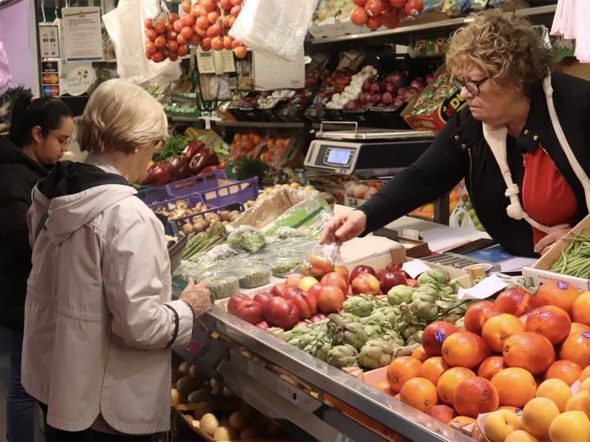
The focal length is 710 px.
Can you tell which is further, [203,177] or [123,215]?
[203,177]

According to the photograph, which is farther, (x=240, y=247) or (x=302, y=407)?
(x=240, y=247)

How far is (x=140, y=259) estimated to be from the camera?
203cm

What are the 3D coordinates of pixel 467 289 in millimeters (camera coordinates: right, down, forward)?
(513, 205, 2113)

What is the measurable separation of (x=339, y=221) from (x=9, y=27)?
12.2 meters

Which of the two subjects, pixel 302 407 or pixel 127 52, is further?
pixel 127 52

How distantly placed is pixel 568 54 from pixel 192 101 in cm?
465

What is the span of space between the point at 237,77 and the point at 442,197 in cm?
341

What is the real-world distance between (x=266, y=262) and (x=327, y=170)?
0.93 metres

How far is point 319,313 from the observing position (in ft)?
8.12

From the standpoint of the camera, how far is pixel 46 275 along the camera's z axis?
2267 millimetres

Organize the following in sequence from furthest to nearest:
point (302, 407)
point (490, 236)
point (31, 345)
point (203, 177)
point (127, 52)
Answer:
point (127, 52)
point (203, 177)
point (490, 236)
point (31, 345)
point (302, 407)

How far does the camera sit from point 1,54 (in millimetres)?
9903

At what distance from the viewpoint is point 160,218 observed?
11.1ft

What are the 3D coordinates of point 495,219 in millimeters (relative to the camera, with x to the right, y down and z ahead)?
(846, -7, 2996)

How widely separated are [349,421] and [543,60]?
5.24 ft

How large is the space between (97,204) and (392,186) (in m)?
1.45

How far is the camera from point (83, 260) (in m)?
2.08

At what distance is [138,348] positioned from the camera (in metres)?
2.21

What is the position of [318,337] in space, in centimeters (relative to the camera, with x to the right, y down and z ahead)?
(7, 34, 210)

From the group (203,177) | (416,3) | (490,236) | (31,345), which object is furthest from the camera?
(203,177)

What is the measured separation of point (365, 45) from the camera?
6.18 meters

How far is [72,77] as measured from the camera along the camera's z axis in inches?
242
